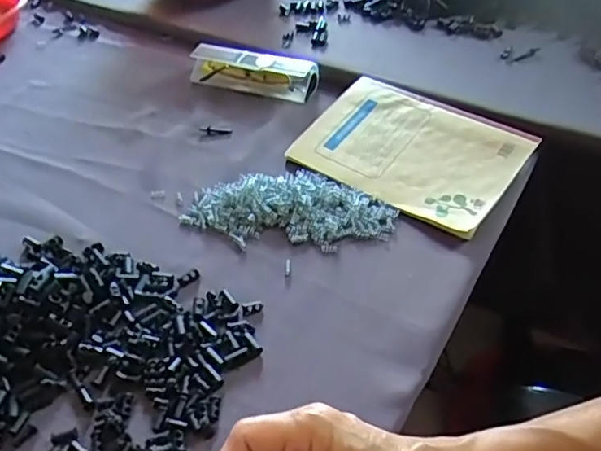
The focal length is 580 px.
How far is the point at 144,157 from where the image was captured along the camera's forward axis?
626mm

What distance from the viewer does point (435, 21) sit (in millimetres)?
759

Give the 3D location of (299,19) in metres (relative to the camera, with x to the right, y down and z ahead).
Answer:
(-0.001, -0.284, 0.802)

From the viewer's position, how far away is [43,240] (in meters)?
0.536

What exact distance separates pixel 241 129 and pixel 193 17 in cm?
29.1

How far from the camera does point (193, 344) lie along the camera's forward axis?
435 millimetres

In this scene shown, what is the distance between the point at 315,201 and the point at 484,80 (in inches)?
12.42

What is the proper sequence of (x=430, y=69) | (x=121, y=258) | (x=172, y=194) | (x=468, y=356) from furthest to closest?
(x=468, y=356), (x=430, y=69), (x=172, y=194), (x=121, y=258)

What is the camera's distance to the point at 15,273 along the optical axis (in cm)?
46.5

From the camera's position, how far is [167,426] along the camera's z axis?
392 mm

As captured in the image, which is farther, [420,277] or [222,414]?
[420,277]

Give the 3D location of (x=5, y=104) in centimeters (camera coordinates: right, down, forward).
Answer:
(-36.3, -14.9, 72.5)

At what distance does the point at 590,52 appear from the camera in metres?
0.685

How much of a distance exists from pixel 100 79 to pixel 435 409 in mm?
614

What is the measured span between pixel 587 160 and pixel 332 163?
26.1 cm

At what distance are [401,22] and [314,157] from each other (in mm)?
294

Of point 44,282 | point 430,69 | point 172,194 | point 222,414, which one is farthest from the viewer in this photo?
point 430,69

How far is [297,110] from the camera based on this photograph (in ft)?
2.170

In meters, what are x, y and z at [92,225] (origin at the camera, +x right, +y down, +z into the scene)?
(-0.196, 0.000, 0.553)

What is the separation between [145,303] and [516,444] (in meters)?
0.294

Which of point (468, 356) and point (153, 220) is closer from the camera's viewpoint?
point (153, 220)

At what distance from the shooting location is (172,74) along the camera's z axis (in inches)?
29.25

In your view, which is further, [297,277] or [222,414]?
[297,277]
